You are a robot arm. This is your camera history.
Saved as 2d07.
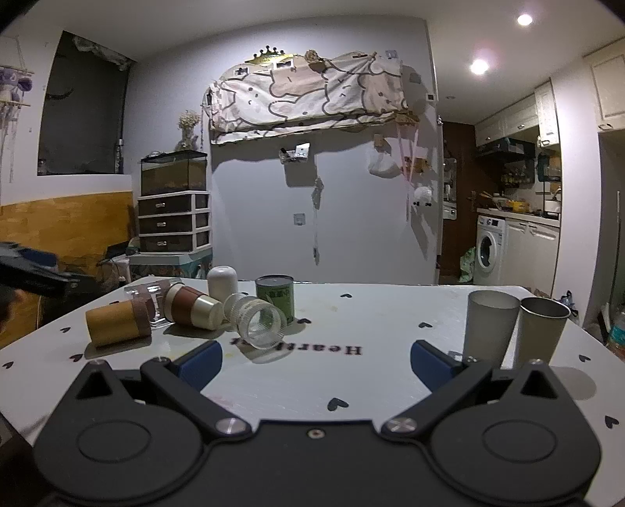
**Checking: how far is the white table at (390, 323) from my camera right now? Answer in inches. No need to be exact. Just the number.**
21

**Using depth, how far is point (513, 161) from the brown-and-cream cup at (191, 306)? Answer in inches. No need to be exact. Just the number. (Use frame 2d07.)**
138

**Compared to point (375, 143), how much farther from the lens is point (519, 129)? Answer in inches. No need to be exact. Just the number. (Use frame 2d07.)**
28

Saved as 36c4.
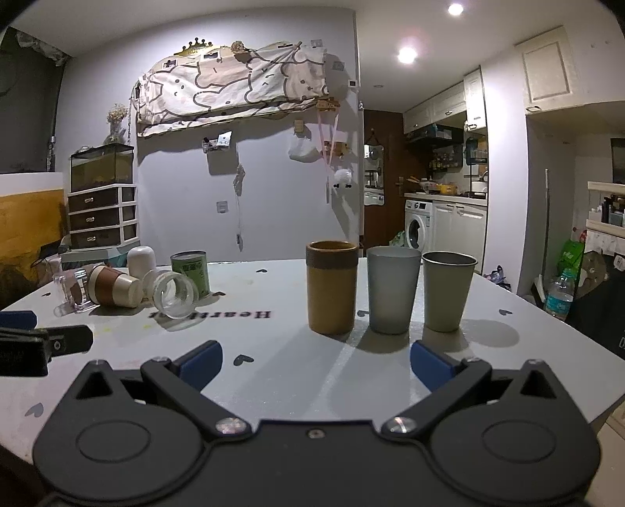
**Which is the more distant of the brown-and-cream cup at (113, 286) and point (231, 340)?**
brown-and-cream cup at (113, 286)

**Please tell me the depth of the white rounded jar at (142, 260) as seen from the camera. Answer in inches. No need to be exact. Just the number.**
19

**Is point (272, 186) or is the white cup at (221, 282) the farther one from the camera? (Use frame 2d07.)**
point (272, 186)

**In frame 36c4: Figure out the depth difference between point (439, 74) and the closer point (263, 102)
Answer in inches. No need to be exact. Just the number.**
27

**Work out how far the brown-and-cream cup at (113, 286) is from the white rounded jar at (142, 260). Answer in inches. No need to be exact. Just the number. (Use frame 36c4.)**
3

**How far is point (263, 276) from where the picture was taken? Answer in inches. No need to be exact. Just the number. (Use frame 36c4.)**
26

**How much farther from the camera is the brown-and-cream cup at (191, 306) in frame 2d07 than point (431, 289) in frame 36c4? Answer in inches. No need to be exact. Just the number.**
4

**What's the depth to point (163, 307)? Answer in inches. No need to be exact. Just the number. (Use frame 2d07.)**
19

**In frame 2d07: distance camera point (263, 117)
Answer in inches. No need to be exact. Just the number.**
48

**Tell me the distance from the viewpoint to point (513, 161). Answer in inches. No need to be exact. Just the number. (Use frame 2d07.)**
103

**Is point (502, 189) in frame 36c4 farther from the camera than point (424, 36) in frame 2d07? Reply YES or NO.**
YES

